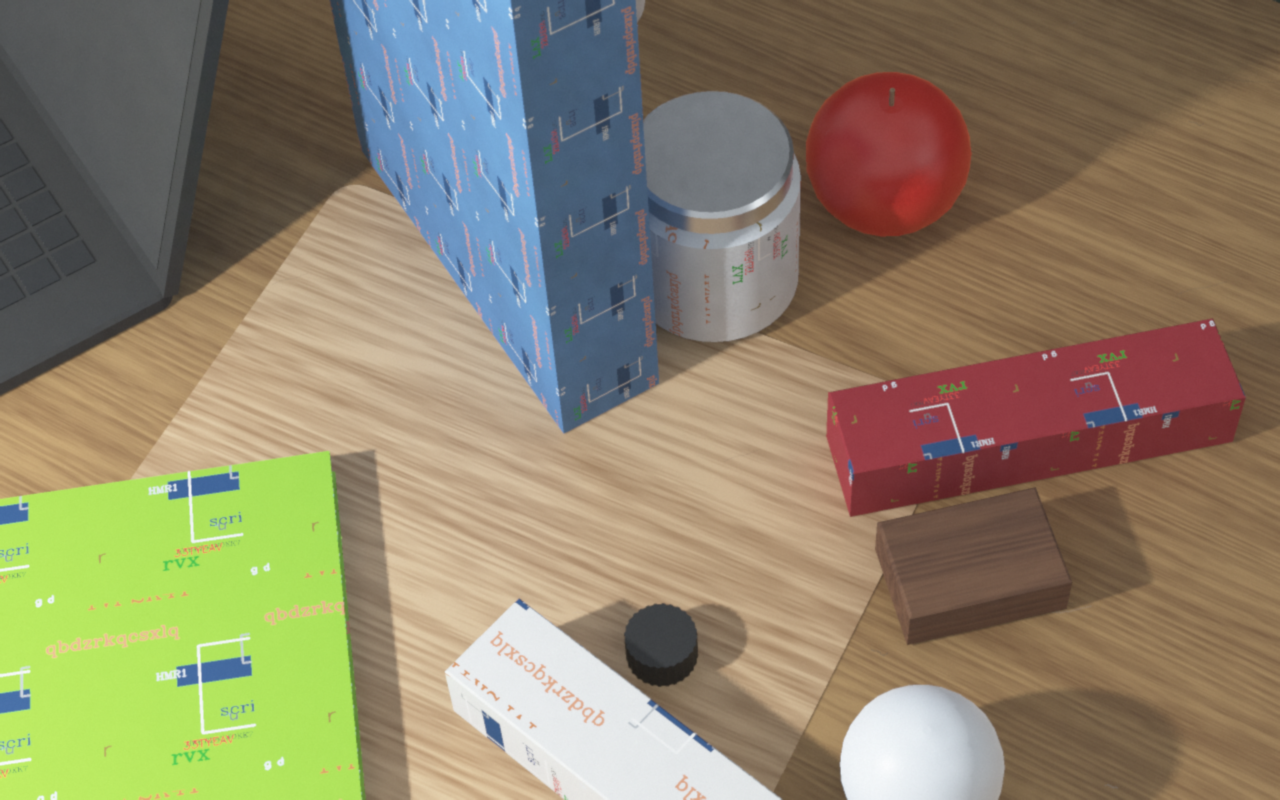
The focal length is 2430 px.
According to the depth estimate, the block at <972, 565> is 105.6 centimetres from the camera.
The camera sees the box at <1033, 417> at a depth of 108.3 centimetres.
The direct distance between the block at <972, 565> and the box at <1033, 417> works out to 7.6 centimetres.
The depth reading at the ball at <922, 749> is 96.6 centimetres.
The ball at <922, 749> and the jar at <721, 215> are 26.0 centimetres apart.
